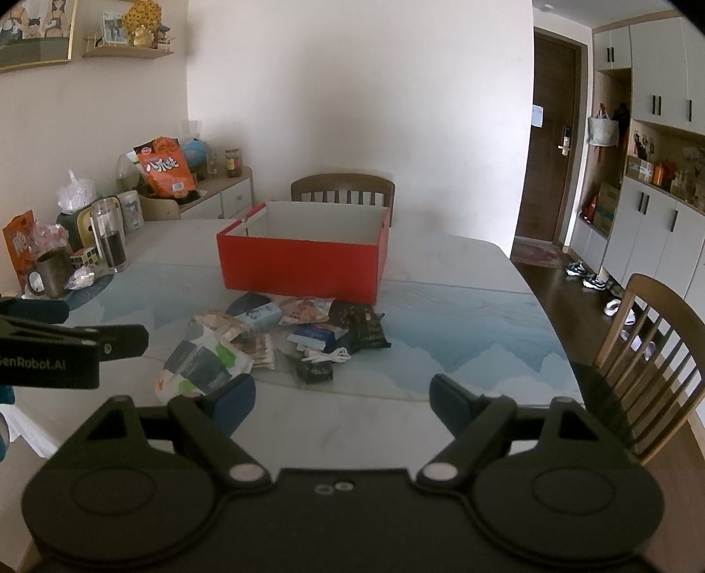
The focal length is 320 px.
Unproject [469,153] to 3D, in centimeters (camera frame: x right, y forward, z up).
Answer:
(53.4, 125.4, 64.1)

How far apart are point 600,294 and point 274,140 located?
253.1cm

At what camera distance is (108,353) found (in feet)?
0.41

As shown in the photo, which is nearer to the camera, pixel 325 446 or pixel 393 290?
pixel 325 446

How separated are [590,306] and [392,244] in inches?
79.99

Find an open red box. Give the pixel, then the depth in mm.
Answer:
(299, 269), 528 mm

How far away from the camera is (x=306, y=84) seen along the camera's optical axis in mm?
1214

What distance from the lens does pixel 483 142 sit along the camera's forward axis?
1215mm

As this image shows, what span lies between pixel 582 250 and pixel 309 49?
2674 millimetres

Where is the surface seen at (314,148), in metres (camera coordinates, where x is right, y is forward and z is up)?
(-0.143, 1.369, 0.689)

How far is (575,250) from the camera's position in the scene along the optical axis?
2.48 metres

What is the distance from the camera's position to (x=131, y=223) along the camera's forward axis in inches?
34.41

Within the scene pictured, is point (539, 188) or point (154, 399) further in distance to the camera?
point (539, 188)

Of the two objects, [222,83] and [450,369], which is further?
[222,83]

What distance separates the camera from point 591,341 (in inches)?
62.25

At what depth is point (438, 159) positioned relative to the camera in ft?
4.26

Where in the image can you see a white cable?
(328,356)

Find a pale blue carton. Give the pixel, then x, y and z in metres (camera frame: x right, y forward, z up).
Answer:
[260, 317], at (-0.121, 0.456, -0.023)

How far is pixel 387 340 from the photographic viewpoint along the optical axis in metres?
0.47

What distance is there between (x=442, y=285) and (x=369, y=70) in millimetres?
1095
